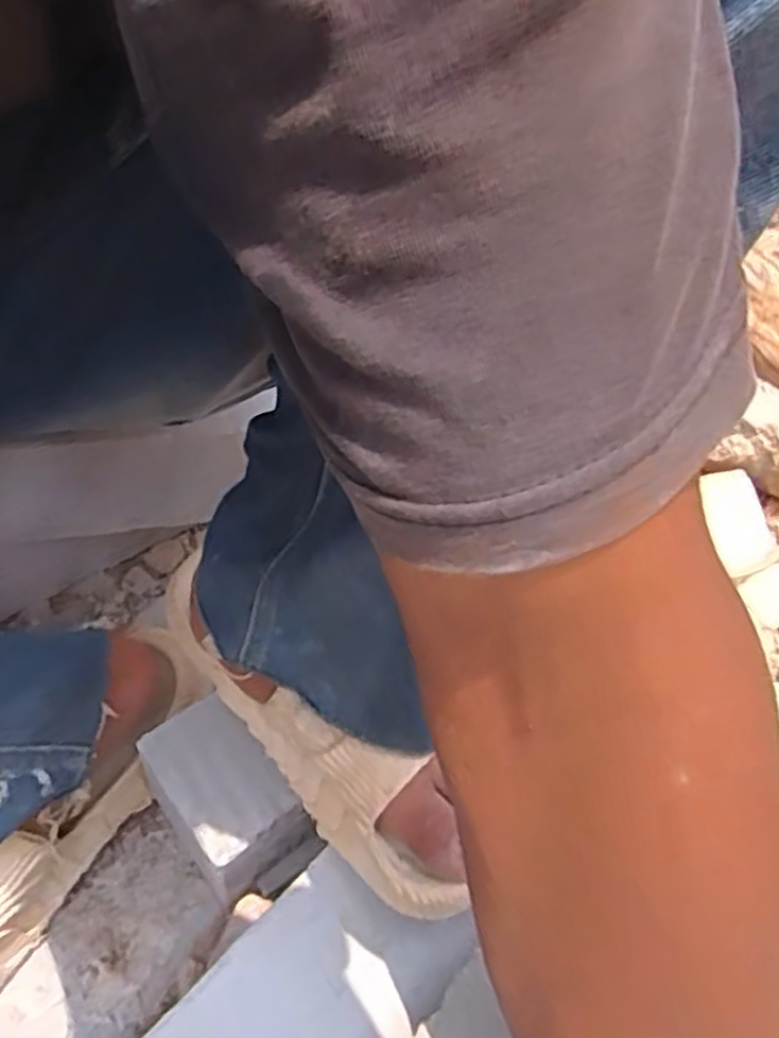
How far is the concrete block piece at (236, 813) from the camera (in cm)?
49.8
